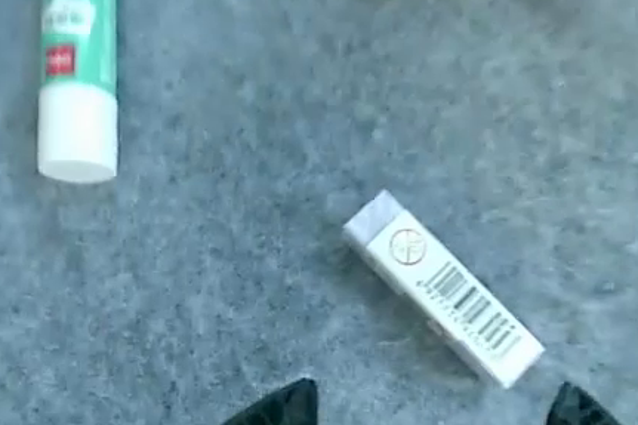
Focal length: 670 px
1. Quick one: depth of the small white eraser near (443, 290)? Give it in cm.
roughly 17.2 cm
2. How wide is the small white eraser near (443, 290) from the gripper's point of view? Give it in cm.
roughly 1.6 cm
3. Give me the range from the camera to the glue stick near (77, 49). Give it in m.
roughly 0.177 m
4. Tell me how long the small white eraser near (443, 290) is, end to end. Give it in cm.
roughly 6.0 cm
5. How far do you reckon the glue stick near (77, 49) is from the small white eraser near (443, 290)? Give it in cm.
roughly 11.5 cm
